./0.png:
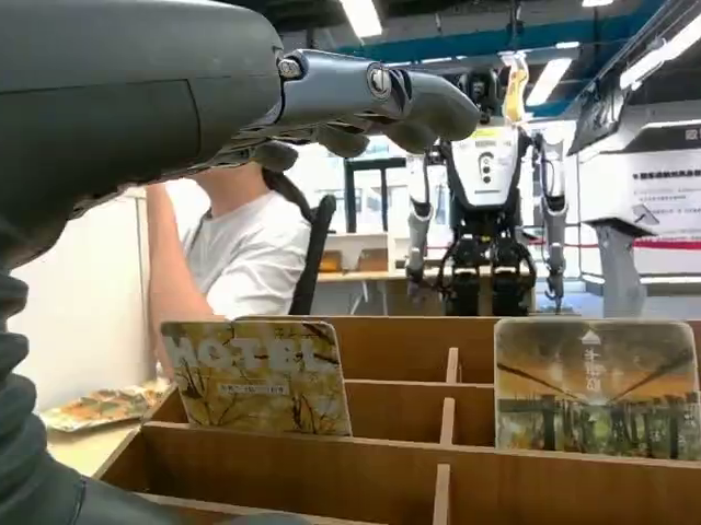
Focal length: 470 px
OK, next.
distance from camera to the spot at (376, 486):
11.9 cm
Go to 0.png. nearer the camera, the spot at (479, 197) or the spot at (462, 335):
the spot at (462, 335)
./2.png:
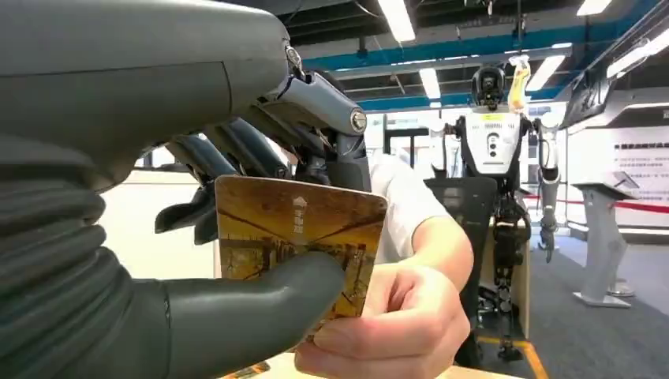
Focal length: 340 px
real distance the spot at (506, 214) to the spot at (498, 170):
27.7 cm
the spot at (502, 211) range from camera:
178.6 cm
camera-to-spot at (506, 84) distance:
173.9 cm
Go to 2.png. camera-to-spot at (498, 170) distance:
165.4 cm
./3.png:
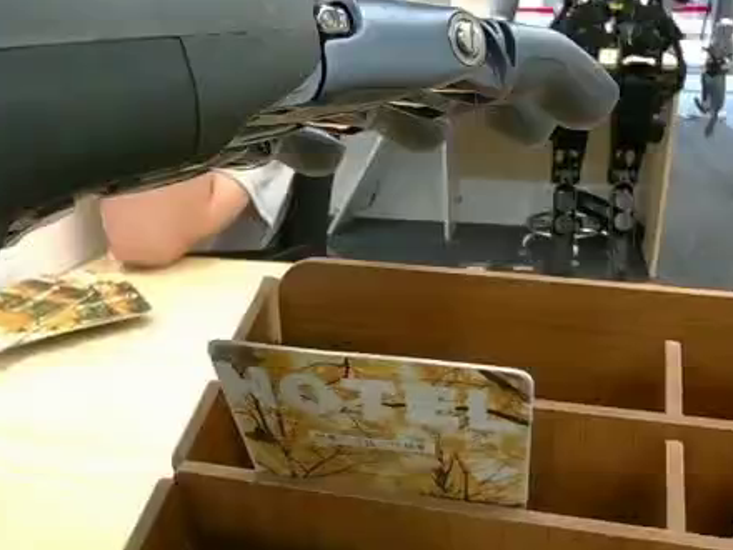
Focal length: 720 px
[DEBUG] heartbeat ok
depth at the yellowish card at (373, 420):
11.1 cm
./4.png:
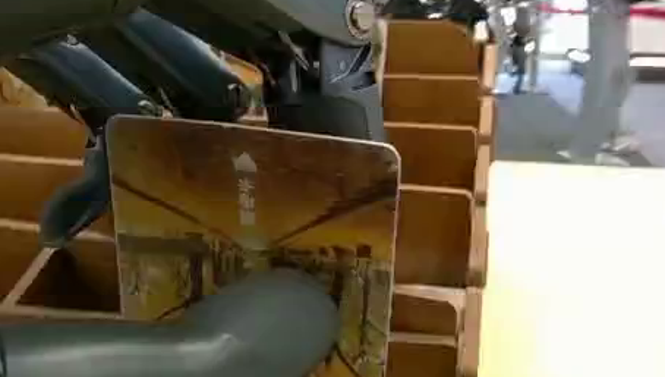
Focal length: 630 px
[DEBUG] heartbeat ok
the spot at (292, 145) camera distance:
11.3 cm
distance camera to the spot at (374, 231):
11.6 cm
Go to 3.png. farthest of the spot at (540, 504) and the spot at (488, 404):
the spot at (540, 504)
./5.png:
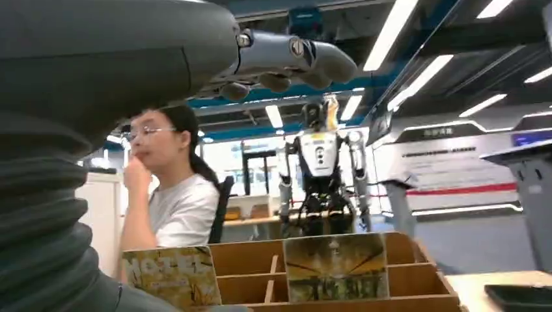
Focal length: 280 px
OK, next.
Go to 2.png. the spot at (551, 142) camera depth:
163.7 cm
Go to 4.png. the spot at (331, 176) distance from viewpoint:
11.4 cm
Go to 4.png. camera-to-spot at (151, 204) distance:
12.1 cm
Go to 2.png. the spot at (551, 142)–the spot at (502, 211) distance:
41.0 cm
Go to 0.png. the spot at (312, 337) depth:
11.6 cm
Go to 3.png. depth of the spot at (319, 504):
12.6 cm
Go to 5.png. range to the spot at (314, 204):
201.6 cm
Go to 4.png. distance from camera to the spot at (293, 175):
11.5 cm
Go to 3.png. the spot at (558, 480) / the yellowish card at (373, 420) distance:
4.5 cm
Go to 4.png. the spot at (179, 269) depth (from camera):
12.6 cm
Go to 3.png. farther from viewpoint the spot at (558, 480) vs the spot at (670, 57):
the spot at (670, 57)
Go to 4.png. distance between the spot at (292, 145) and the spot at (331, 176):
0.9 cm
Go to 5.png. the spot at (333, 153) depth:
194.6 cm
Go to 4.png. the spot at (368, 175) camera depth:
11.3 cm
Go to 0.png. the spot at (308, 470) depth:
12.4 cm
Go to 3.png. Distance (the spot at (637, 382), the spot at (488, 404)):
5.9 cm
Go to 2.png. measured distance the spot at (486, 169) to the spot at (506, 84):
47.4 cm
